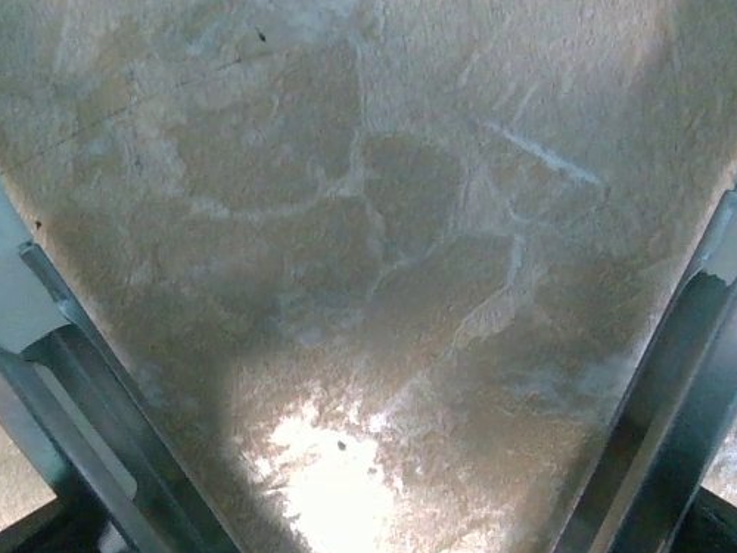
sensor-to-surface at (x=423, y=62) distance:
8.4 centimetres
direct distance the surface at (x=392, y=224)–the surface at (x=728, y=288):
4.7 centimetres
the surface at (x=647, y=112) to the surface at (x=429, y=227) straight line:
3.6 centimetres
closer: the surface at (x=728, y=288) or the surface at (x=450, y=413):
the surface at (x=728, y=288)
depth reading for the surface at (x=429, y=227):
8.9 centimetres
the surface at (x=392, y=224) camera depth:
8.9 centimetres
